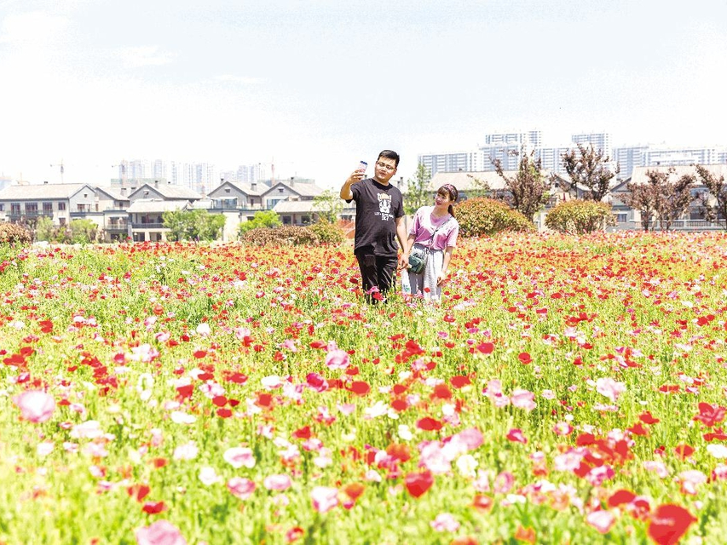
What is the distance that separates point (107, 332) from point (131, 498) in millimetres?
3778

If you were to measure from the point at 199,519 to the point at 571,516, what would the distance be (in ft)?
4.38

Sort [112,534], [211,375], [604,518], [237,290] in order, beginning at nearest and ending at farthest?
1. [604,518]
2. [112,534]
3. [211,375]
4. [237,290]

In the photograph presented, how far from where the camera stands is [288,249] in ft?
55.2

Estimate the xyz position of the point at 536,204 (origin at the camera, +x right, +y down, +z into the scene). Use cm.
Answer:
(925, -362, 3533)

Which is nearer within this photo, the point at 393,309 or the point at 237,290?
the point at 393,309

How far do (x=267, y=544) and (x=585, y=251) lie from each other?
15.4m

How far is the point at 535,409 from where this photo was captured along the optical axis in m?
4.07

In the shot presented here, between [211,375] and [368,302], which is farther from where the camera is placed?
[368,302]

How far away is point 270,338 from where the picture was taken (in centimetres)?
558

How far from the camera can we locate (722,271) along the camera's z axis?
38.5 feet

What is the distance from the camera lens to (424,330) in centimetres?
548

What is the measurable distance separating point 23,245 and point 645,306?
11.7 meters

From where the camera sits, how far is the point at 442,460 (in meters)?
2.23

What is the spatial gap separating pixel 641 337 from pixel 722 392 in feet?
4.94

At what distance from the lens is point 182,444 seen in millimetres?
2792

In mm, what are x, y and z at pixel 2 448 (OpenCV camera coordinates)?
(-1402, 683, 2605)

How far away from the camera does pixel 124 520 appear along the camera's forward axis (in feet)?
7.46

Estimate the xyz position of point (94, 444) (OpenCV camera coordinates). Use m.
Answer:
(-1.05, 0.67, 2.61)

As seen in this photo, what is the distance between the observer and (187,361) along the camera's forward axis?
442 centimetres

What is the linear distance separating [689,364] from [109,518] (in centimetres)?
412

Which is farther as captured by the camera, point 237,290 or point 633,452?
point 237,290

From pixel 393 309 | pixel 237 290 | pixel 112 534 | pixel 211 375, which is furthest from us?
pixel 237 290
